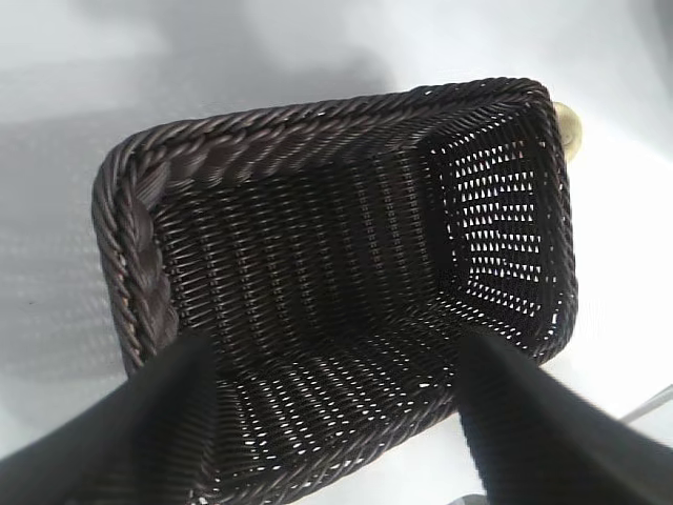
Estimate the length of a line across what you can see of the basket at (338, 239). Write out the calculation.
True size ≈ 18.5 cm
Opposite edges: (316, 103), (367, 462)
Apparent size = √((367 - 316)² + (462 - 103)²) = 363 px
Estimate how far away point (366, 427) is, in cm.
29.6
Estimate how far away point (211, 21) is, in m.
0.340
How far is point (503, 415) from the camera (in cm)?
10.1
